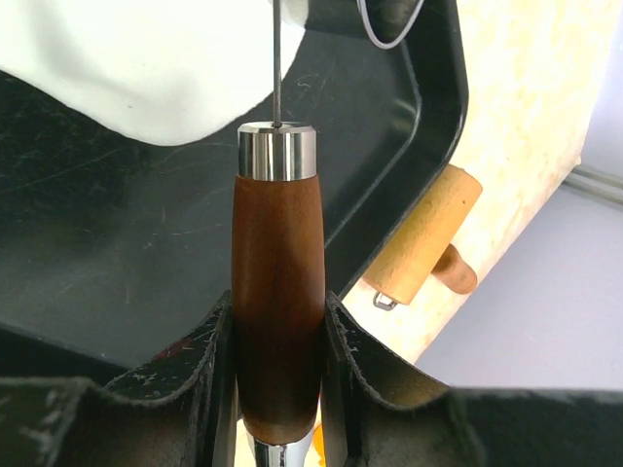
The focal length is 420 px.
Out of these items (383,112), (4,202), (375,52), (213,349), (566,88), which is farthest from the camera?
(566,88)

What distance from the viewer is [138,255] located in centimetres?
16.8

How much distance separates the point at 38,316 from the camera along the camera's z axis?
0.150 meters

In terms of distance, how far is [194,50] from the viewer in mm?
137

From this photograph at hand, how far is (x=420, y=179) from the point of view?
10.15 inches

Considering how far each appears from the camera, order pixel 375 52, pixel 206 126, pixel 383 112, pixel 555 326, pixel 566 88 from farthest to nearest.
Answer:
1. pixel 555 326
2. pixel 566 88
3. pixel 383 112
4. pixel 375 52
5. pixel 206 126

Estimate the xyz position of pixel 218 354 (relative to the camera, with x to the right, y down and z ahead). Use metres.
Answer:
(-0.019, 0.025, 0.086)

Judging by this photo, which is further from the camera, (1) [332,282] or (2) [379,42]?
(1) [332,282]

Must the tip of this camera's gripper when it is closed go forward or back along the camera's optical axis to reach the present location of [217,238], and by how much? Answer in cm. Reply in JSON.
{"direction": "forward", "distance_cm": 4.5}

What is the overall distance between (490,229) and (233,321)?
402mm

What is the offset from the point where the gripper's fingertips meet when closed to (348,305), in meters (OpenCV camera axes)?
(0.037, 0.031, 0.162)

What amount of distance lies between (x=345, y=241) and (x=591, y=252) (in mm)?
469

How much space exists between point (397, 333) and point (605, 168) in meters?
0.407

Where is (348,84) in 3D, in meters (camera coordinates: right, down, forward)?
(0.018, -0.073, 0.208)

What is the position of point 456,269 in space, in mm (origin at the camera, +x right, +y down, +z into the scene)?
(115, 29, 341)

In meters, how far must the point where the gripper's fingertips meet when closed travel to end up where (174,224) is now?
0.059

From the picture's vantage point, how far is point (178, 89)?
139 mm

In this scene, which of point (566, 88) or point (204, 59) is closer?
point (204, 59)

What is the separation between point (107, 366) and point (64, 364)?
2.2 centimetres

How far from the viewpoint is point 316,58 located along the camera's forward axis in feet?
0.611

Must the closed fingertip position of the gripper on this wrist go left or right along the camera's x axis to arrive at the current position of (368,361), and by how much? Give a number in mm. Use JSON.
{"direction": "right", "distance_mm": 22}

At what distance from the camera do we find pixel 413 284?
0.912 feet

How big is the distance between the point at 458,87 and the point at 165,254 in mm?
179

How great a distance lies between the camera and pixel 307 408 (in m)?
0.119

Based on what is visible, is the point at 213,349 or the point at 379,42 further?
the point at 379,42

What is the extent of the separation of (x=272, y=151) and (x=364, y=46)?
0.126 meters

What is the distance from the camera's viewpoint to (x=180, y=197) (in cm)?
17.0
